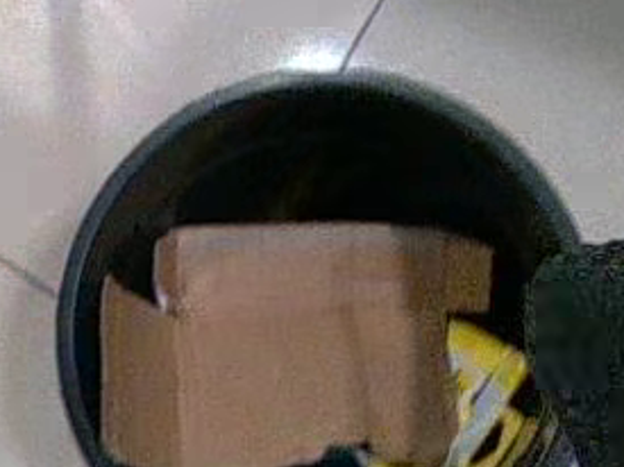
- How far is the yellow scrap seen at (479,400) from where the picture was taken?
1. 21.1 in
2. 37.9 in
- 1.
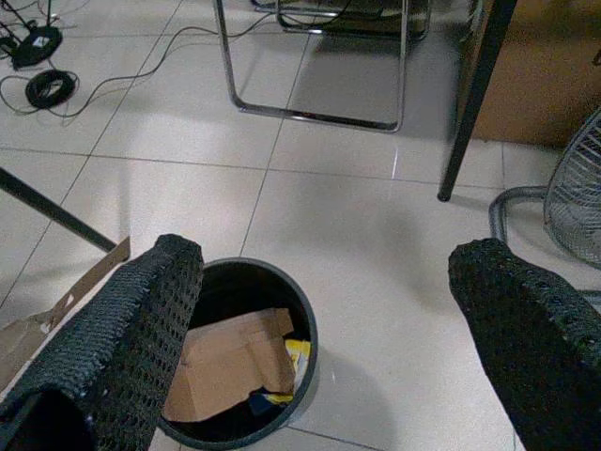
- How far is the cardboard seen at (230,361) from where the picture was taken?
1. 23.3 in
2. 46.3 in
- 1.
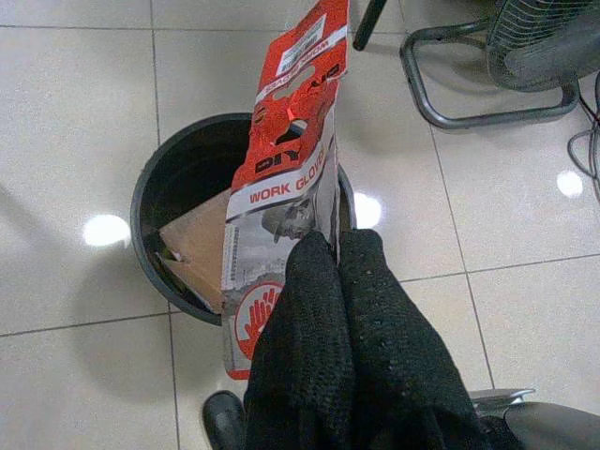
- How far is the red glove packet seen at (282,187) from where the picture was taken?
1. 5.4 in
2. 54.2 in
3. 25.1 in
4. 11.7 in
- 1.
